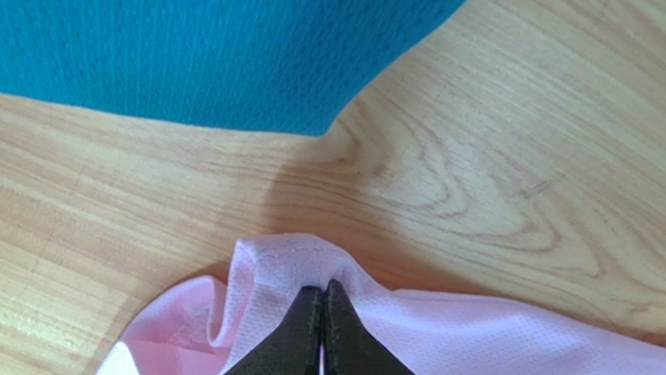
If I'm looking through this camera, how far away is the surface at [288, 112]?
roughly 14.4 cm
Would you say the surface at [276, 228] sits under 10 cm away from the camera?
no
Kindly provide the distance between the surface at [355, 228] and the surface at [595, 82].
roughly 7.4 cm
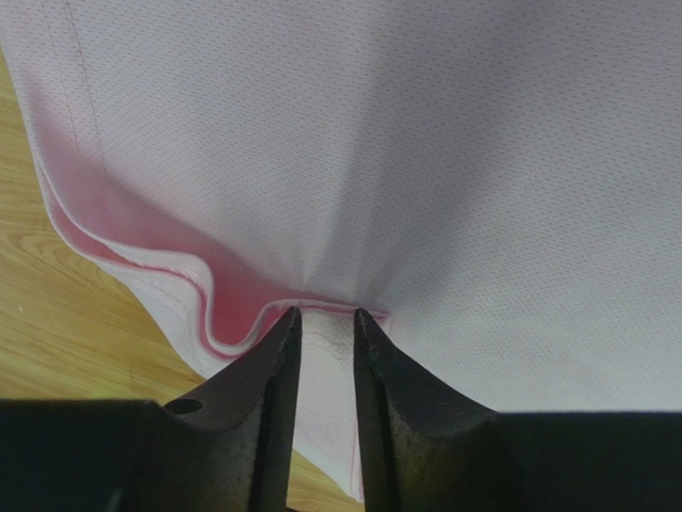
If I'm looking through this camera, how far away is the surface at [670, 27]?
roughly 8.7 cm
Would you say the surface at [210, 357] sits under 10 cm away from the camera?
no
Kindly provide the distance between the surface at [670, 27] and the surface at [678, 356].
roughly 9.3 cm
